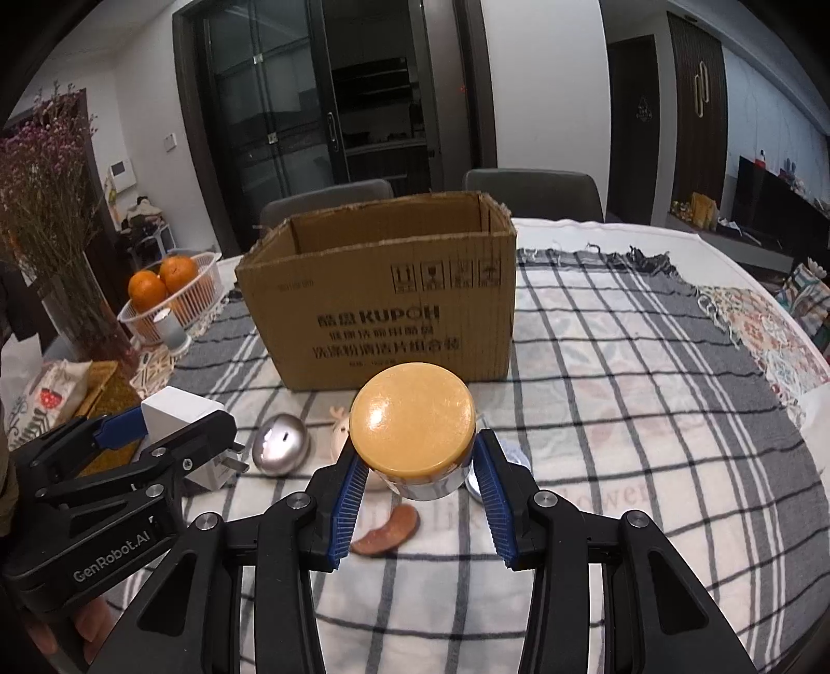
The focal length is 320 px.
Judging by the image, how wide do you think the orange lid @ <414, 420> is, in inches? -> About 1.5 inches.
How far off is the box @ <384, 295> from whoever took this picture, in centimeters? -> The depth is 24.3 centimeters.
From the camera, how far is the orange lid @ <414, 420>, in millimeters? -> Somewhere near 95 millimeters.
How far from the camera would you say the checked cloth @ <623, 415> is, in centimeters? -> 25.7 centimeters.
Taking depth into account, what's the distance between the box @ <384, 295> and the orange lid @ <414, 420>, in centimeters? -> They're about 16.4 centimeters apart.
